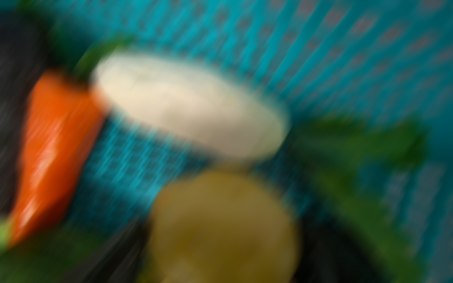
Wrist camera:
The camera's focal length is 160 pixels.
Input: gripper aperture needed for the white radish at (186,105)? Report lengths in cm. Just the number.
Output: 4.7
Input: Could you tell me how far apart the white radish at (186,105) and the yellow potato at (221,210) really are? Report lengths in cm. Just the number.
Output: 5.5
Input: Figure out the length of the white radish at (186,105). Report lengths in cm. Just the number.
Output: 12.4
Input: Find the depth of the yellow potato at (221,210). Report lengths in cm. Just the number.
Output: 8.4
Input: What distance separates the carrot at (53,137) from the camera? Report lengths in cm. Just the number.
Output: 9.9
